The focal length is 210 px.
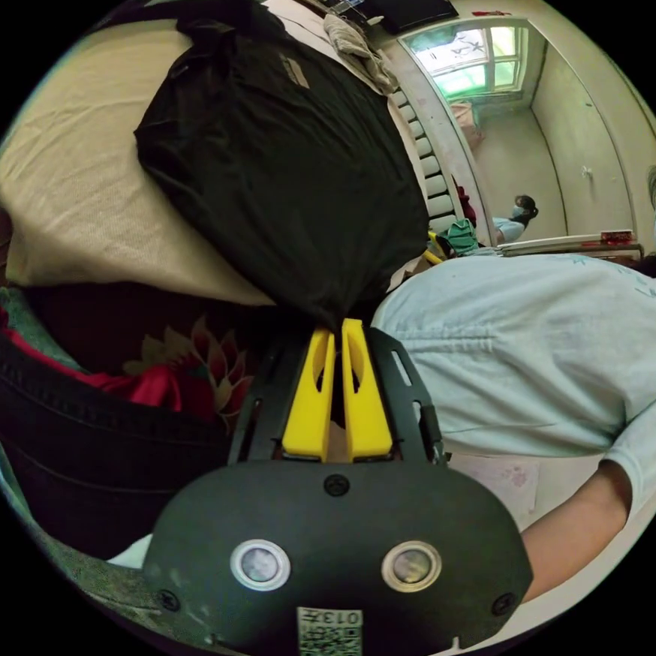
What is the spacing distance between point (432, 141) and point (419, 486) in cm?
144.5

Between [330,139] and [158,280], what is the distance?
293mm

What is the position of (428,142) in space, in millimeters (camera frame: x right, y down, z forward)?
(557, -1046, 827)

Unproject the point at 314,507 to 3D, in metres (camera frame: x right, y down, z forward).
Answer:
(-0.004, 0.045, 0.042)

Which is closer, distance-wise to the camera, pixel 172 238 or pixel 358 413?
pixel 358 413

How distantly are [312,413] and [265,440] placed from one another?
0.019 metres

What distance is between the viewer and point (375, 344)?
10.1 centimetres

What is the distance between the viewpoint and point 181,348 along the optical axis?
0.179 m

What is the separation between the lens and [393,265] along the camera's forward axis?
1.154 ft

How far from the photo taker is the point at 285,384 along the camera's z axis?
0.267 feet

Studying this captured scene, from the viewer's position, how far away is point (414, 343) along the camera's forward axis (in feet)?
0.806

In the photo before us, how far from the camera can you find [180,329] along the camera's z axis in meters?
0.177

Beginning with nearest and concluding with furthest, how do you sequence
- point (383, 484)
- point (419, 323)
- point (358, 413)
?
point (383, 484)
point (358, 413)
point (419, 323)

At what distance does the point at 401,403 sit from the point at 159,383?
16.4 cm

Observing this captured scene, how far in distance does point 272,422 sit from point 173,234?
5.68 inches

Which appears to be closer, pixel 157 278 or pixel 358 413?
pixel 358 413

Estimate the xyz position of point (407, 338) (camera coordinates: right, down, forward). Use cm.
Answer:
(9.9, 1.3, 25.1)

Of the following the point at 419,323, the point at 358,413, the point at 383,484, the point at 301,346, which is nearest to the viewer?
the point at 383,484

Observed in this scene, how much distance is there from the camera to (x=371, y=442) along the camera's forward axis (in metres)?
0.062

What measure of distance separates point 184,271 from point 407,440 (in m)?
0.164

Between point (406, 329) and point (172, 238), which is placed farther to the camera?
point (406, 329)

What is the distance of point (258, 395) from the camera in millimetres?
77

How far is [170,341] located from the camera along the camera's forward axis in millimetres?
172
